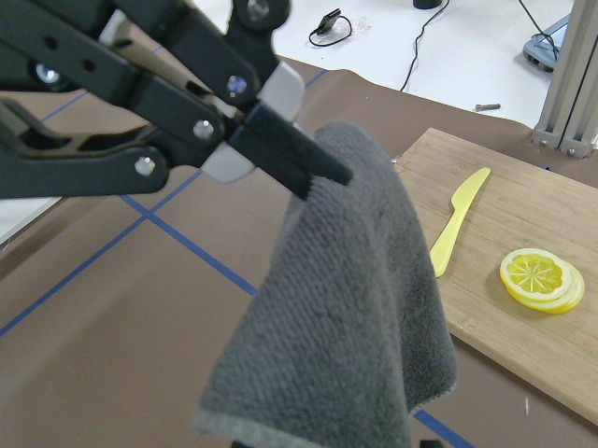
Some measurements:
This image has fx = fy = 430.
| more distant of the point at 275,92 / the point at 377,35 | point at 377,35 |
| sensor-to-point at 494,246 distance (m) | 0.452 |
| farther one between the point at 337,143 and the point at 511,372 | point at 511,372 |
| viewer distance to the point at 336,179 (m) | 0.147 |
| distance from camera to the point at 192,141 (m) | 0.129 |
